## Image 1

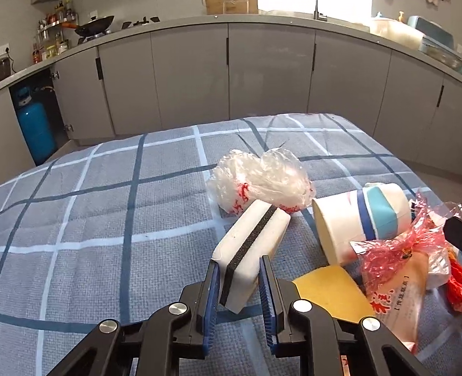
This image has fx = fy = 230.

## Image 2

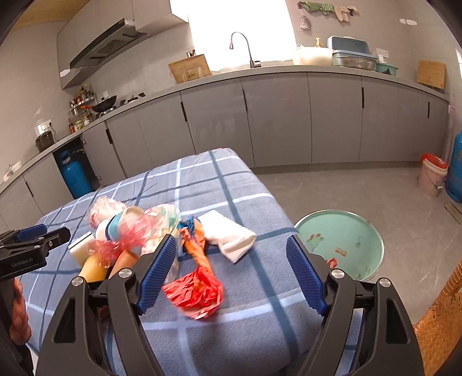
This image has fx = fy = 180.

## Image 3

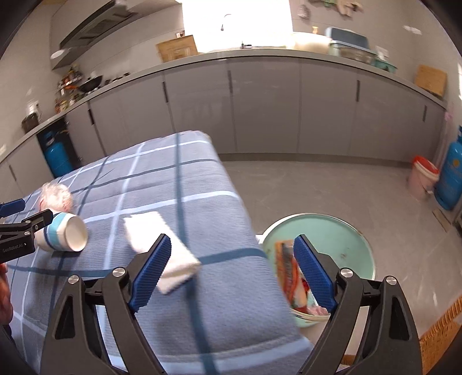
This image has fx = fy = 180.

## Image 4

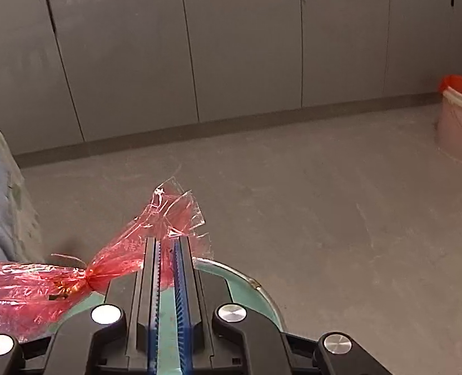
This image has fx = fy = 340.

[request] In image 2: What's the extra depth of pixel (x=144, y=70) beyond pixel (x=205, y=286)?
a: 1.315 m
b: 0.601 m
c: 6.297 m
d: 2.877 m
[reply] a
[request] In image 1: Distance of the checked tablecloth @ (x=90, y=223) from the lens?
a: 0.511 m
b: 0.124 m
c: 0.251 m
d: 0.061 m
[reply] c
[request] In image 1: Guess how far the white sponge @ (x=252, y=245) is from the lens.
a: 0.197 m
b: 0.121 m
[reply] b
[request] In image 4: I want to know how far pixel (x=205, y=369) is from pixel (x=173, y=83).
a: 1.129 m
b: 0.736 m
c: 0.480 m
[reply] a
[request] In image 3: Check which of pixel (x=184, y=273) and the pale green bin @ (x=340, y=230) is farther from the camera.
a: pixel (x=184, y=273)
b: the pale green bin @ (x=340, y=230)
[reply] b
